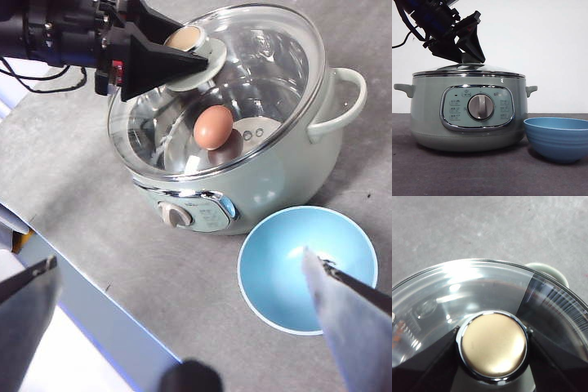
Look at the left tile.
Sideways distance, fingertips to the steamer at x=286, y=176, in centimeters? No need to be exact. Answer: Right 10 cm.
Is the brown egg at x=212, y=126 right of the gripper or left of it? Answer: Right.
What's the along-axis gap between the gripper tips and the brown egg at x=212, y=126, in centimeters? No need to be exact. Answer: 31 cm.
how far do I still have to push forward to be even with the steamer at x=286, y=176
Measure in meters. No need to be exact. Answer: 0.21 m.
